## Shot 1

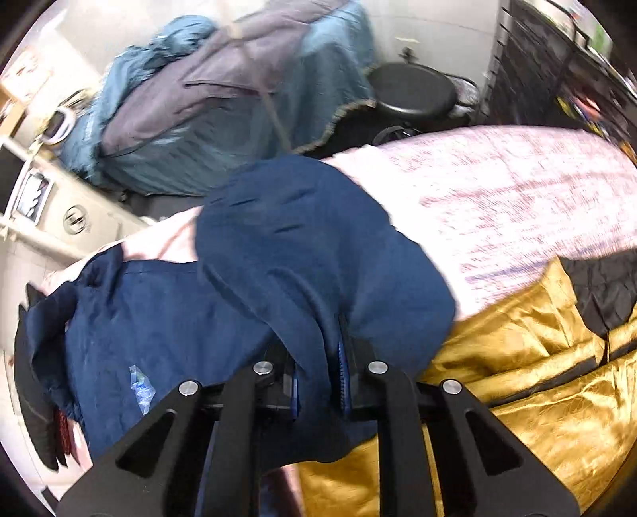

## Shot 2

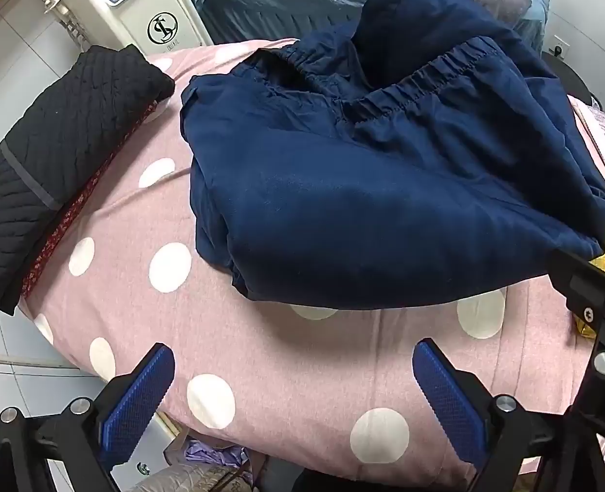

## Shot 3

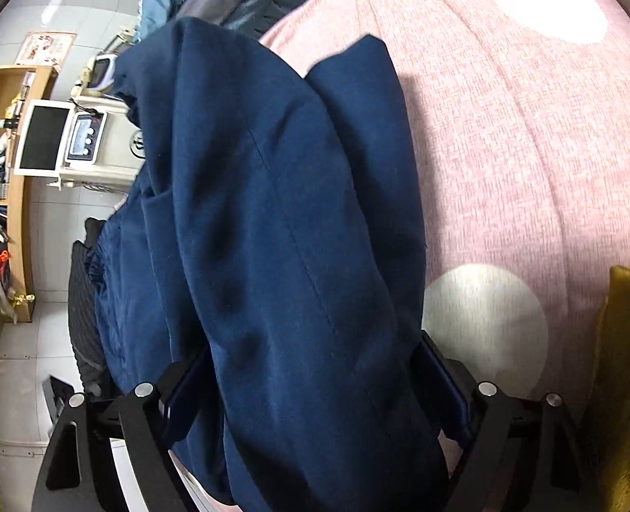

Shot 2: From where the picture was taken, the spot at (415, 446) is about 32.9 cm away.
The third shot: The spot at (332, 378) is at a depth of 7.4 cm.
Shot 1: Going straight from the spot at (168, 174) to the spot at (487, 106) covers 148.4 cm.
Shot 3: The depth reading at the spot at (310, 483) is 7.1 cm.
